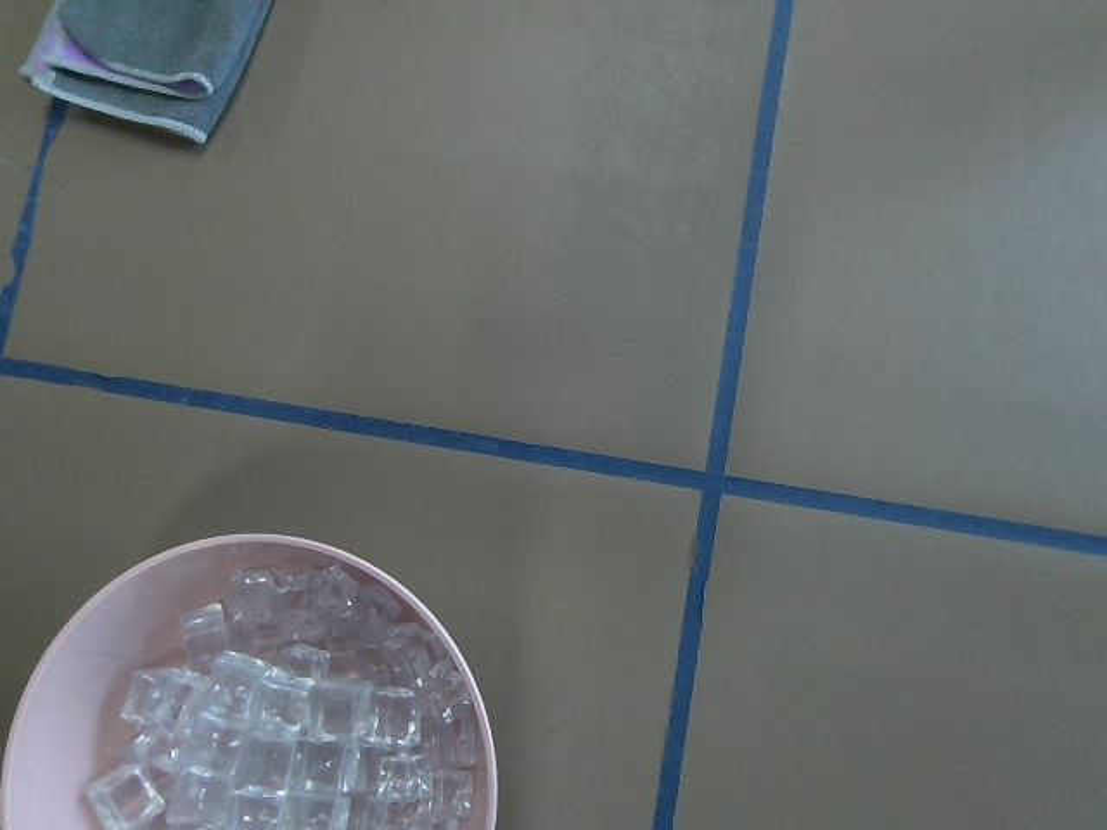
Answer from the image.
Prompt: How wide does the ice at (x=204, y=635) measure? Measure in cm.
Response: It's about 2.1cm across.

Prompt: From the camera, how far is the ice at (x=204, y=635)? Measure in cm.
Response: It's 37.8cm away.

